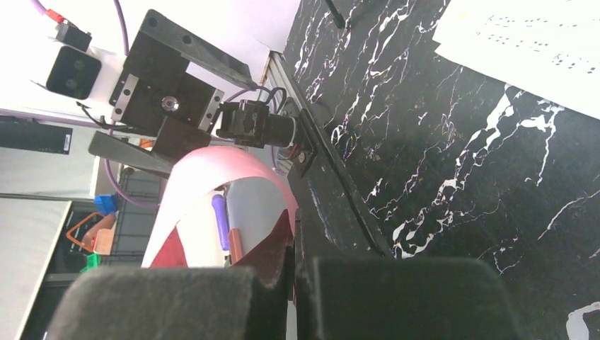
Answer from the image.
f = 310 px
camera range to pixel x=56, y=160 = 2788mm.
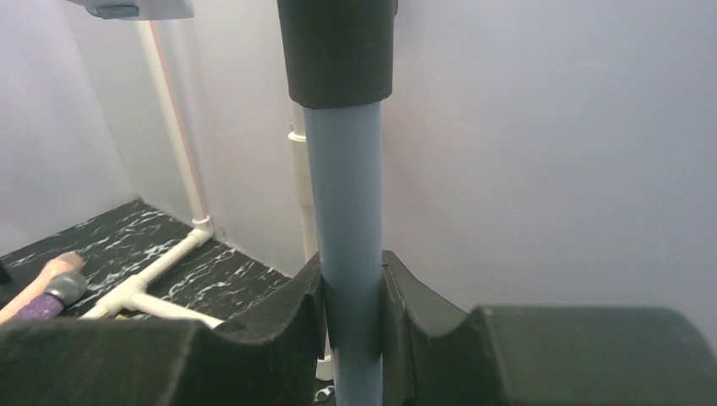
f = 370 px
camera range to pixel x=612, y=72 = 278mm.
